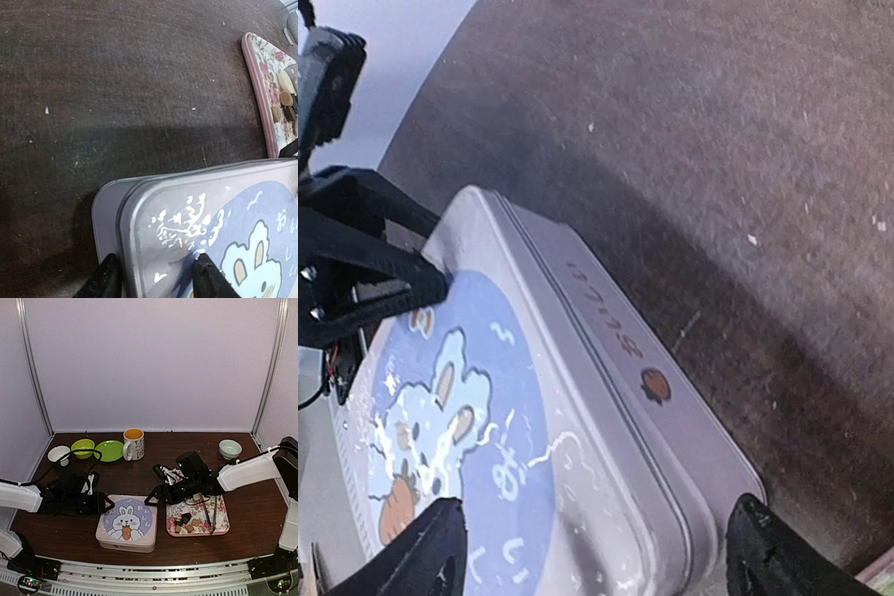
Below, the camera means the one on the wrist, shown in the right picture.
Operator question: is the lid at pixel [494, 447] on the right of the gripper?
nope
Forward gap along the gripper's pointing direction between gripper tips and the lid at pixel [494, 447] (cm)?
3.5
